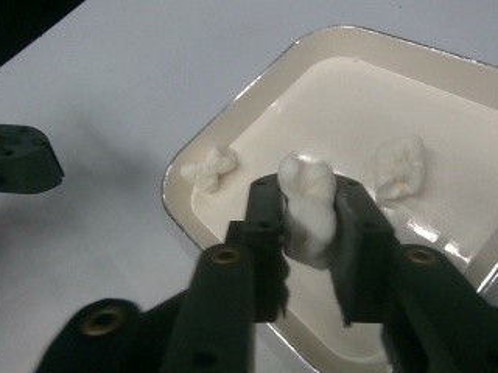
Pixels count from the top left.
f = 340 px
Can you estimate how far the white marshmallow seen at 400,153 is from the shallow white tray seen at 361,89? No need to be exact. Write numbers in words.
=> Six centimetres.
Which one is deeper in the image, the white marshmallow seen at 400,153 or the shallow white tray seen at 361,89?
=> The shallow white tray.
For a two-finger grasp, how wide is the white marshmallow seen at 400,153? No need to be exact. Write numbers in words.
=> Two centimetres.
